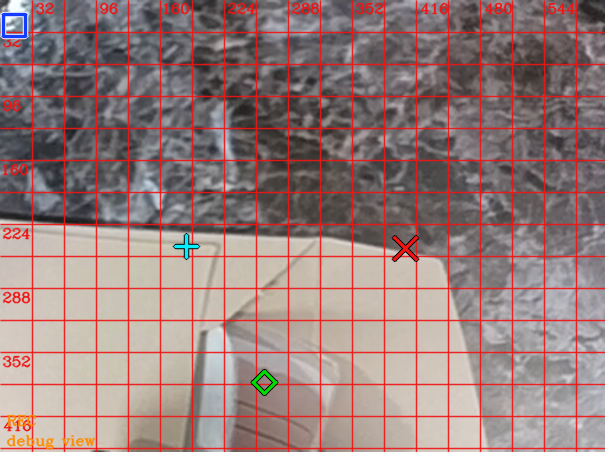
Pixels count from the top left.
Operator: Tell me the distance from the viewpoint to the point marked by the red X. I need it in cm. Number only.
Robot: 9.6
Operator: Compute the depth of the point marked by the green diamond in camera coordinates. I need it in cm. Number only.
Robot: 9.7
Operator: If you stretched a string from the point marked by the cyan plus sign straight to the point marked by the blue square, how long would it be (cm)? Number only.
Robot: 4.4
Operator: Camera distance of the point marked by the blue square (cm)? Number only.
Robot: 9.1
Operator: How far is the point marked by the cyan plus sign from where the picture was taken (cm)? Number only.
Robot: 9.7
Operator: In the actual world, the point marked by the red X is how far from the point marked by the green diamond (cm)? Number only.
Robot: 2.9
